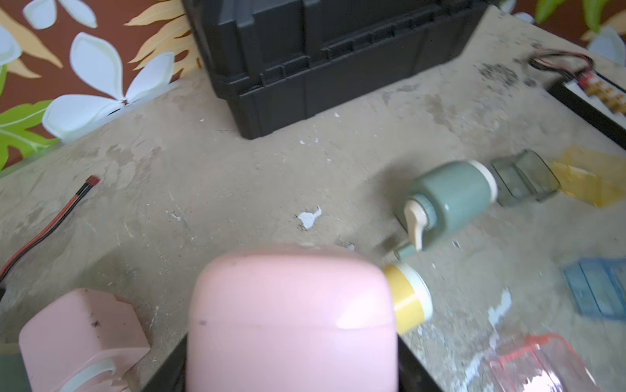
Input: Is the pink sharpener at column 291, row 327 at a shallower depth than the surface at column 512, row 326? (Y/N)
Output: Y
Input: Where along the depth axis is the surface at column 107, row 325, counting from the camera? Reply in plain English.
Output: In this image, the depth of the surface at column 107, row 325 is roughly 0.216 meters.
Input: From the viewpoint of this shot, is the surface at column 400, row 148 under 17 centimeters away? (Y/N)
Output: N
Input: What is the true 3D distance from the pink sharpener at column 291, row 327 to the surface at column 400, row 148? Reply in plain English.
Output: The straight-line distance between the pink sharpener at column 291, row 327 and the surface at column 400, row 148 is 0.349 meters.
